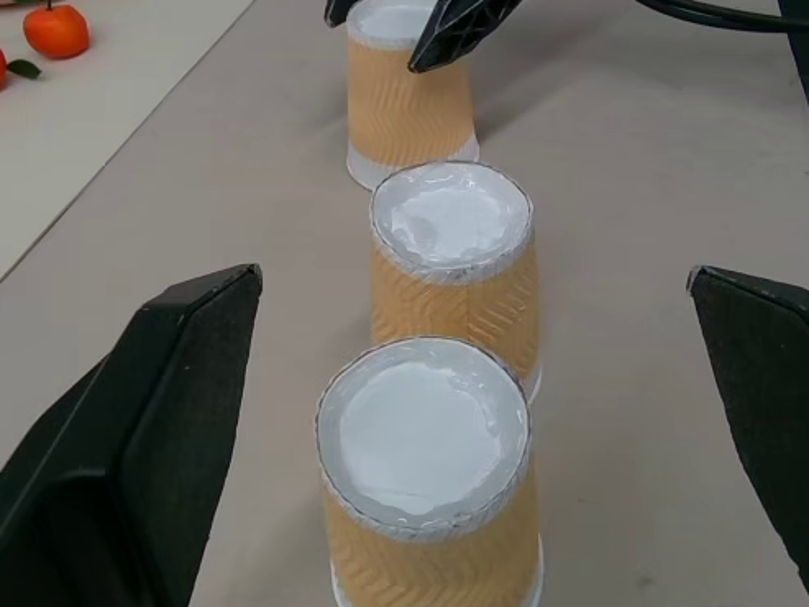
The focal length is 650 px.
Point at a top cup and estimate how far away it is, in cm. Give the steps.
Position in the image: (407, 120)
Opposite edges: (348, 94), (467, 79)
Size in the image = sqrt((467 - 348)^2 + (94 - 79)^2) = 120 px
Real size ≈ 5.7 cm
Distance = focal length * real size / size in the image = 650 * 5.7 / 120 = 30.9 cm
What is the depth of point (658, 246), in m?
0.293
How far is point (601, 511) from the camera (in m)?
0.210
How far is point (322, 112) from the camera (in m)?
0.385
